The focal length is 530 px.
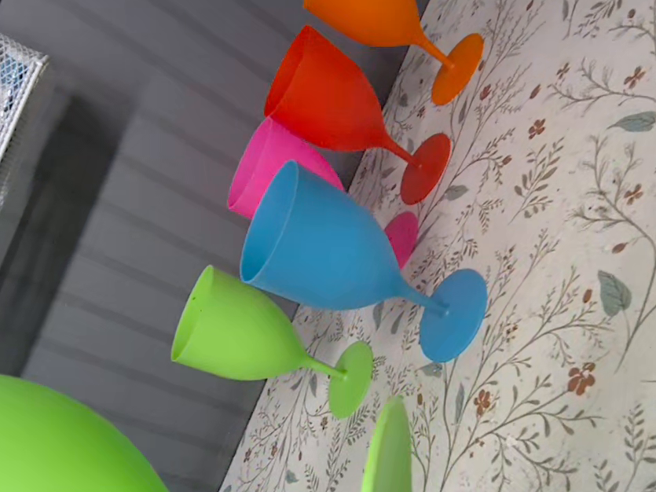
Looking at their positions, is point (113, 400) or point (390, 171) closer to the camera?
point (390, 171)

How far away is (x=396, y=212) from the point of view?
57.9 centimetres

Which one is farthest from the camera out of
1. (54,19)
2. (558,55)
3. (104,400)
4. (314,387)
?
(104,400)

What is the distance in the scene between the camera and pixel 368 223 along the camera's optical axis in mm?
359

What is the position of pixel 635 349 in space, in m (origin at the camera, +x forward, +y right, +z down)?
(0.272, 0.165, 0.052)

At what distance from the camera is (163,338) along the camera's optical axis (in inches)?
27.36

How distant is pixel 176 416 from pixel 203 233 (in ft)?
0.770

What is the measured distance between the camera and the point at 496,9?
0.574m

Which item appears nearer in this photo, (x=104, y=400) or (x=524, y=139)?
(x=524, y=139)

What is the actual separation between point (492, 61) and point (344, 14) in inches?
5.77

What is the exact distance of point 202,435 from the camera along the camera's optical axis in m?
0.723

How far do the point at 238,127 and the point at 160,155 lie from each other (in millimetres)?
103

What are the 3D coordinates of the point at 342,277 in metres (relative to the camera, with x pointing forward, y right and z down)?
(0.345, 0.010, 0.021)

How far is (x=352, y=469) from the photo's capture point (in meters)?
0.444

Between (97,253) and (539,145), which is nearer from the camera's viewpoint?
(539,145)

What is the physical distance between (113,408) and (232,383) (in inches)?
6.08

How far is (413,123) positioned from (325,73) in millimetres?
186

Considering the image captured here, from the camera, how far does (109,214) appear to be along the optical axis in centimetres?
66.2

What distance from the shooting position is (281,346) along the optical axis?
18.03 inches

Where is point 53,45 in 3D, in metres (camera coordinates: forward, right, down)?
(0.632, -0.299, -0.199)

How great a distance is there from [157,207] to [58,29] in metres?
0.200

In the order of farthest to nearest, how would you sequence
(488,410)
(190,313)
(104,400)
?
(104,400) → (190,313) → (488,410)

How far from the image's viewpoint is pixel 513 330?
1.163ft
